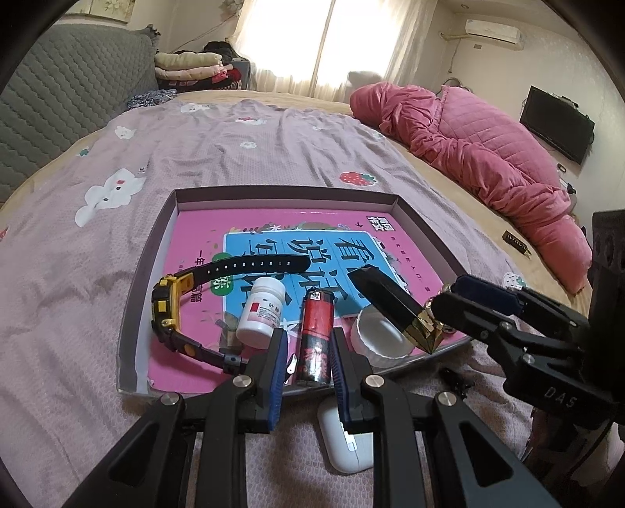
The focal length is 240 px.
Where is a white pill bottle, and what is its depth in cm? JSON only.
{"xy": [261, 316], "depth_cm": 14.8}
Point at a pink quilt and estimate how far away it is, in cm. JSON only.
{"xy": [461, 135], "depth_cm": 65.8}
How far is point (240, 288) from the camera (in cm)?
19.3
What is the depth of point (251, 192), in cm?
26.6
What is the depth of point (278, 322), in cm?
15.6
